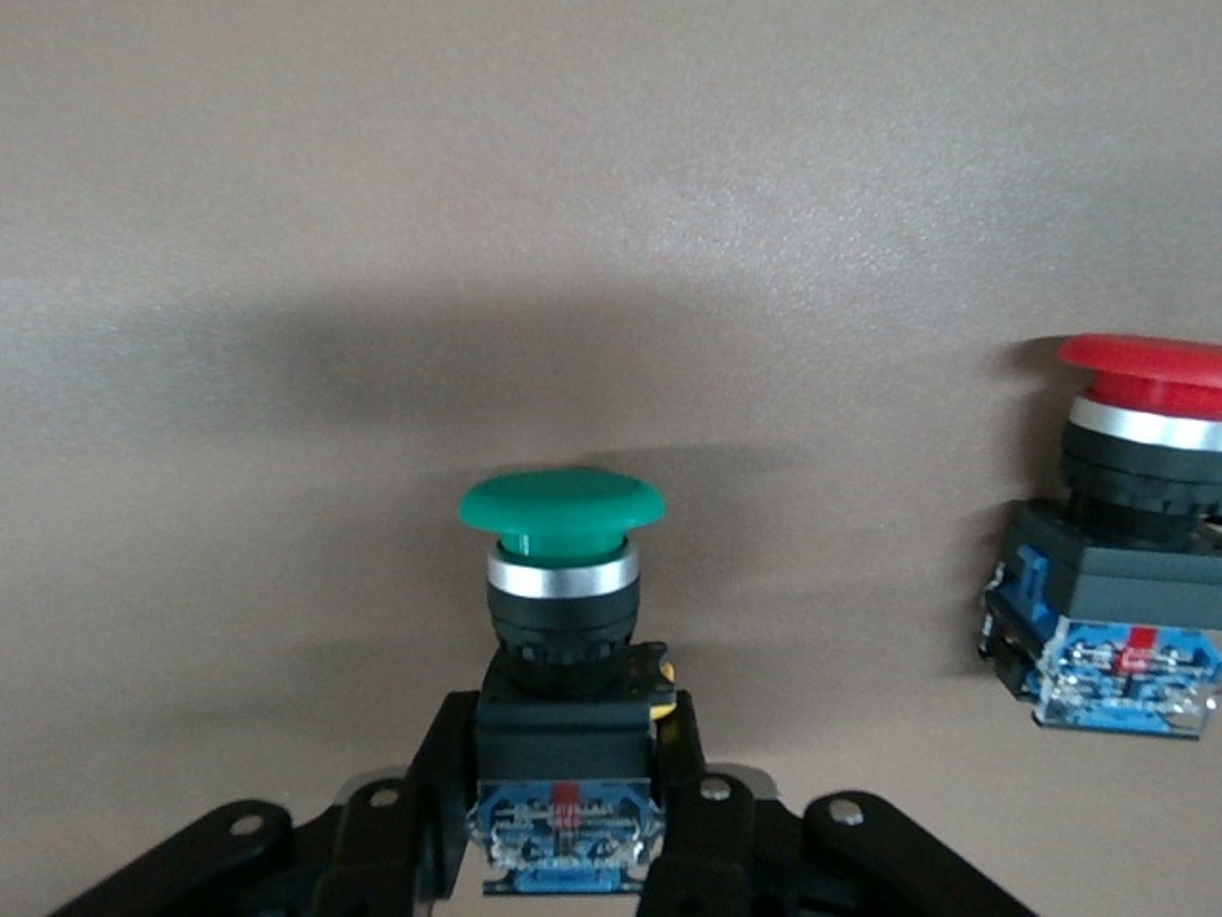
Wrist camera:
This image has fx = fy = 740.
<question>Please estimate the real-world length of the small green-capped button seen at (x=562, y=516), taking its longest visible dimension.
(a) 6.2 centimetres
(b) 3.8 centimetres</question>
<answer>b</answer>
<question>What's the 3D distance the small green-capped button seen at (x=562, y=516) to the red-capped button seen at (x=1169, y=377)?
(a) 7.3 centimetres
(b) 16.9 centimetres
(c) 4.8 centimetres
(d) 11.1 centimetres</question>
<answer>d</answer>
